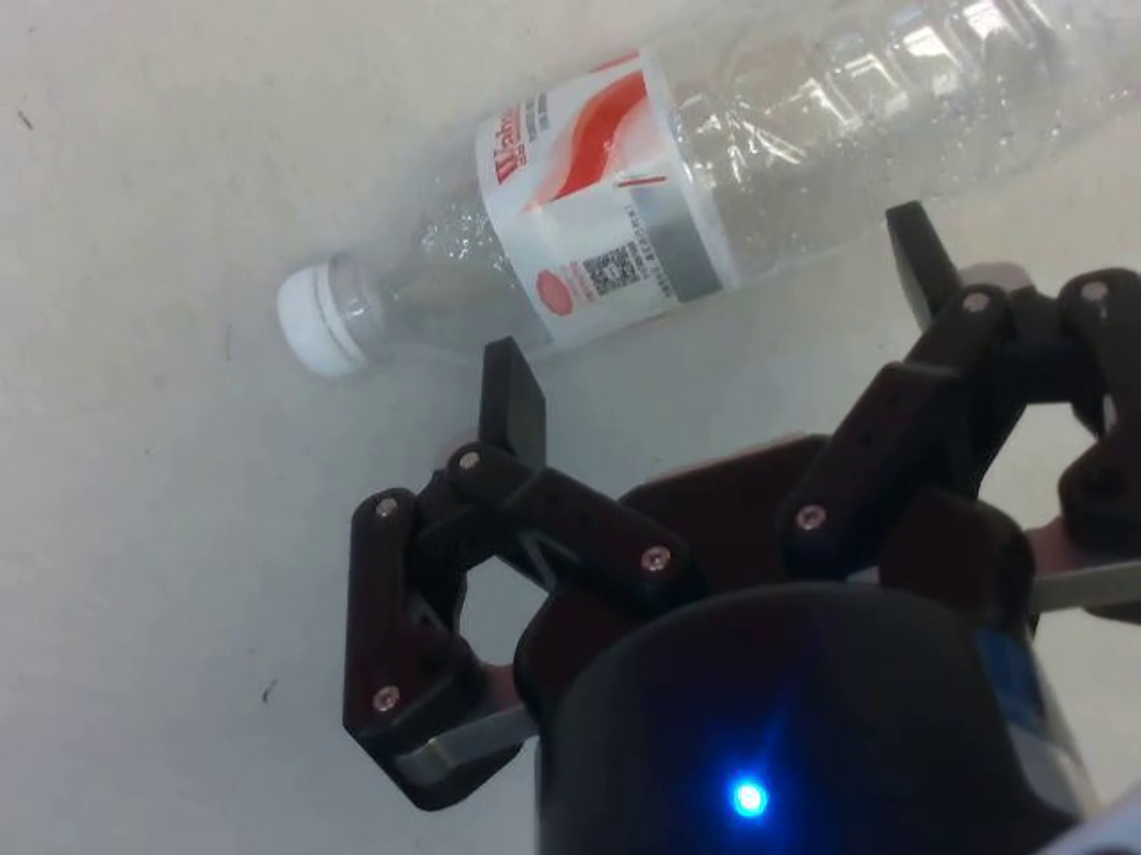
To grasp the red-and-white label, the gripper must open about 4.7 centimeters.
